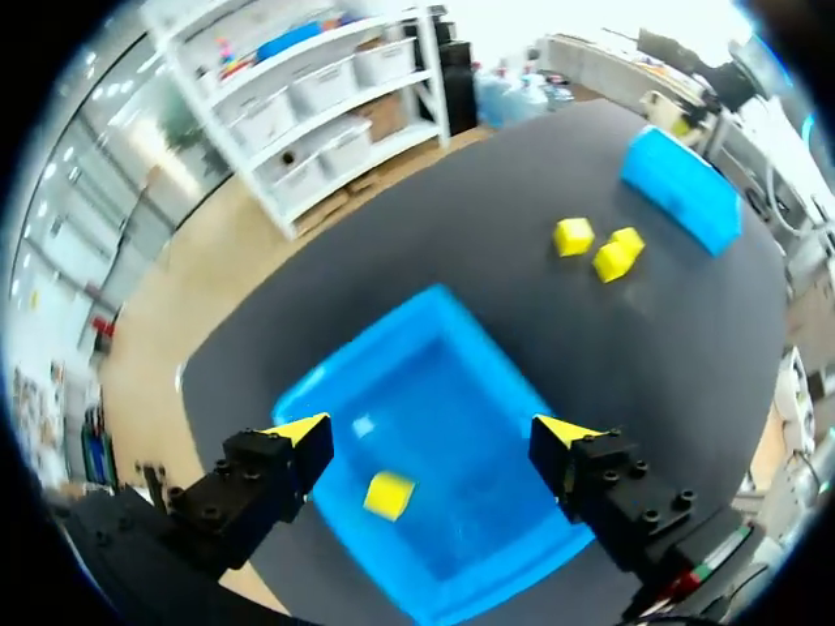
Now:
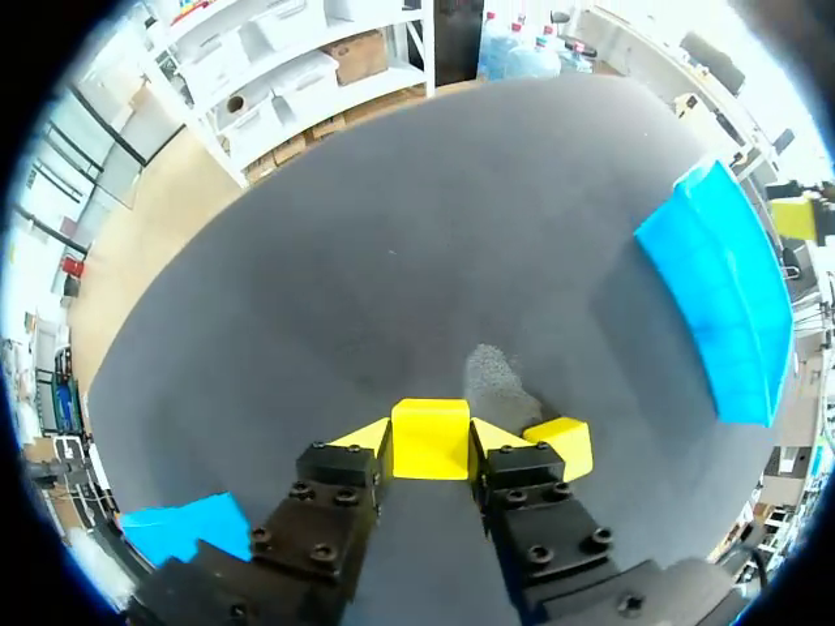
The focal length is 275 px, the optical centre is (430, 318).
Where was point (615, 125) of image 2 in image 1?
[596, 131]
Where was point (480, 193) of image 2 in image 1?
[547, 168]
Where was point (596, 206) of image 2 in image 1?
[598, 168]
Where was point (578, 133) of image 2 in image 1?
[578, 138]
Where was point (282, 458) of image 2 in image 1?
[494, 281]
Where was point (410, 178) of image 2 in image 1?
[513, 164]
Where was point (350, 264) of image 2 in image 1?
[503, 194]
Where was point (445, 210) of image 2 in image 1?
[535, 174]
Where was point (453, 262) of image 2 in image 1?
[548, 191]
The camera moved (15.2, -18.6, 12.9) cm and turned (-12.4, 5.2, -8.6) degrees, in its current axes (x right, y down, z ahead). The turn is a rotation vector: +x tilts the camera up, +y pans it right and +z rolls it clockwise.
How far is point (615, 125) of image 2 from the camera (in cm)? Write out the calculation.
Same point in image 1: (596, 131)
Lens distortion: too large to triangulate
Estimated depth ≈ 21.2 cm
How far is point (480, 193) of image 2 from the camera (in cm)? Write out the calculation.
Same point in image 1: (547, 168)
Lens distortion: too large to triangulate
Estimated depth ≈ 18.4 cm
